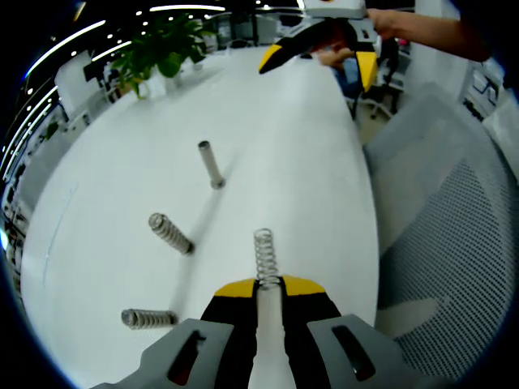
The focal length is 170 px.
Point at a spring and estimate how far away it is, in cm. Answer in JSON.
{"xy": [268, 275], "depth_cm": 12.9}
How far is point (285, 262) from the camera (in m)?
0.139
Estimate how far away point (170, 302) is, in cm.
11.7
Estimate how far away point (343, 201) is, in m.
0.172
